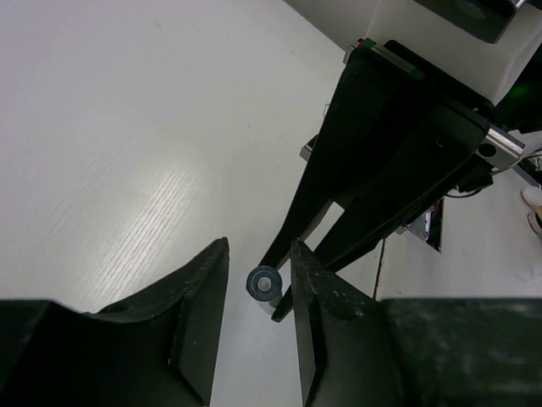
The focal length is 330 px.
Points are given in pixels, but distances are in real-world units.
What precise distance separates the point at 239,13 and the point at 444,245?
1.887 ft

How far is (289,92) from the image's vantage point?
0.580 meters

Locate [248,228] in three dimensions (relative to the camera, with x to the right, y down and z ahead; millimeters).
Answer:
(-34, 33, 445)

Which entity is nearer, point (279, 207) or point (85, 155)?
point (85, 155)

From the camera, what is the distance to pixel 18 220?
32.5 cm

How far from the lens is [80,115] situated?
391 mm

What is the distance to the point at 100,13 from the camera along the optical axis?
0.454m

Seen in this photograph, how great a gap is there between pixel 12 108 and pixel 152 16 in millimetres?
248

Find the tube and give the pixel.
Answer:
(264, 284)

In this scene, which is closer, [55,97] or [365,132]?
[365,132]

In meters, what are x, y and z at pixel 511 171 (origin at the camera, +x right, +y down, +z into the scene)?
(0.641, -0.087, 0.889)

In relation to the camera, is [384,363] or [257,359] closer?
[384,363]

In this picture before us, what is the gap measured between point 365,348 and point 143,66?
0.503 m

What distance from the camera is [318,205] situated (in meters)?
0.157

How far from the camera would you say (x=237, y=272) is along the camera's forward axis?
1.359 feet

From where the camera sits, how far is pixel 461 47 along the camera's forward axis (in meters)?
0.115

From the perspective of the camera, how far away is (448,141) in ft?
0.389

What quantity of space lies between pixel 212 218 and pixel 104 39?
283 millimetres
